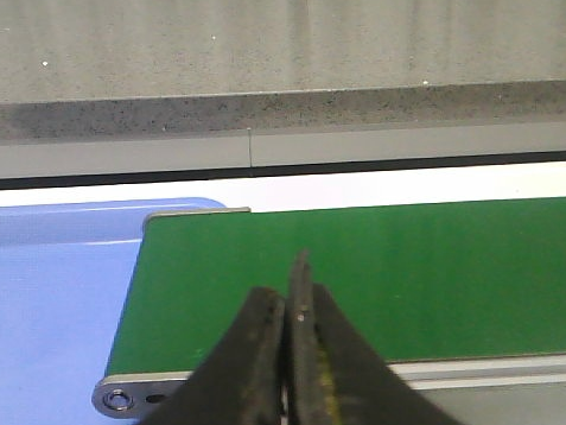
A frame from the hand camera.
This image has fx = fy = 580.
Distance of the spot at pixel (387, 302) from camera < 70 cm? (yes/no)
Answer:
yes
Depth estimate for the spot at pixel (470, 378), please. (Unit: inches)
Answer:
About 12.6 in from the camera.
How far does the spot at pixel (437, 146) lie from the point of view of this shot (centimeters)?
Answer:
Looks like 60.3 cm.
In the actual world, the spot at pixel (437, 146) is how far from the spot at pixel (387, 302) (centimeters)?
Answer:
Looks like 29.8 cm.
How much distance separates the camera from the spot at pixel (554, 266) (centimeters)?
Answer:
37.1 cm, roughly.
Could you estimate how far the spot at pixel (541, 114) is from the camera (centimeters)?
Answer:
Depth: 58.4 cm.
